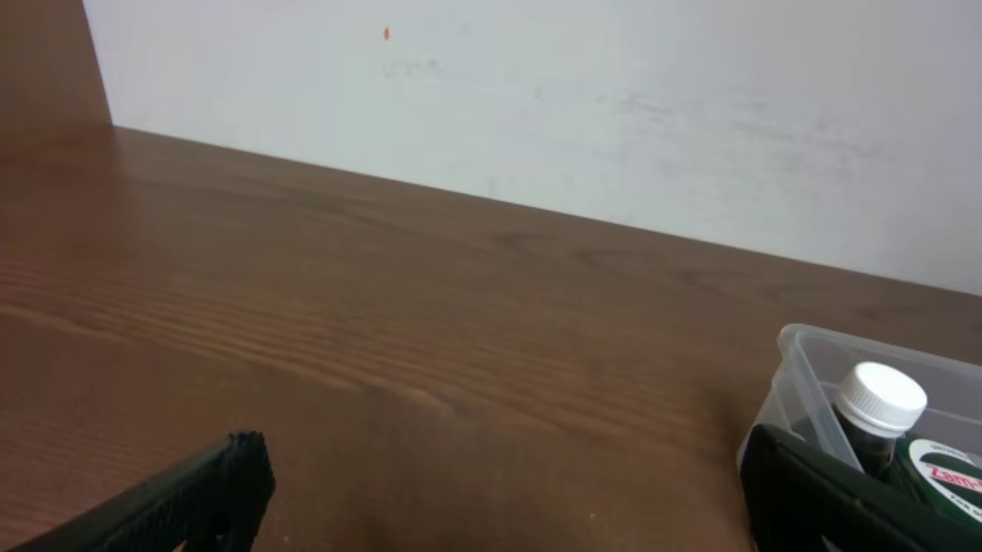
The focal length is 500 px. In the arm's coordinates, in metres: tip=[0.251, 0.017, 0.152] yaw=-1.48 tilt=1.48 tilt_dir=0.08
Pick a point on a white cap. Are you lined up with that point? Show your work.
White cap: pixel (881, 400)
Where the gripper would land, going straight down: below the image
Gap right in the image ≈ 0.183 m
Gap up in the image ≈ 0.096 m
Image right, in the arm's axes = (cos(yaw), sin(yaw)) = (cos(-1.48), sin(-1.48)) = (0.091, -0.996)
Image up, in the arm's axes = (-sin(yaw), cos(yaw)) = (0.996, 0.091)
Move = gap right × image right + gap up × image up = 0.183 × (0.091, -0.996) + 0.096 × (0.996, 0.091) = (0.112, -0.174) m
Target = tip + move = (0.251, 0.017) + (0.112, -0.174) = (0.363, -0.157) m
Length of the move = √(0.112² + (-0.174)²) = 0.207 m
Lined up (within 0.02 m)? 0.207 ≥ 0.02, so no
